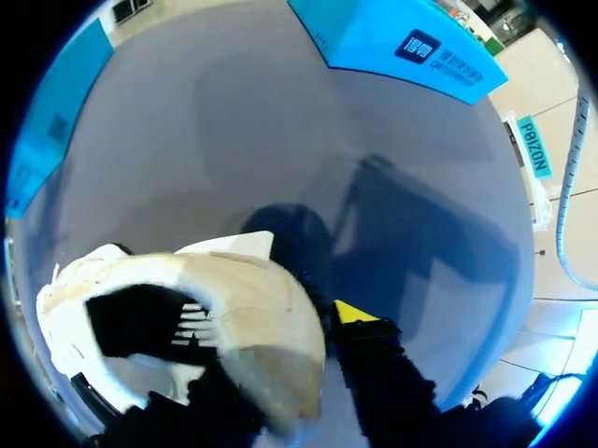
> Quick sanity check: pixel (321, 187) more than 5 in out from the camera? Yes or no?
yes
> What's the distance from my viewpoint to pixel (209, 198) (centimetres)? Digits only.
14.2
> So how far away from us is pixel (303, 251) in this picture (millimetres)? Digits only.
156
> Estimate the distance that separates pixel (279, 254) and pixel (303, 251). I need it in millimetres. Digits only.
19
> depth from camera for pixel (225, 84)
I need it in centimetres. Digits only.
15.2
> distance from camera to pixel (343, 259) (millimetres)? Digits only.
163
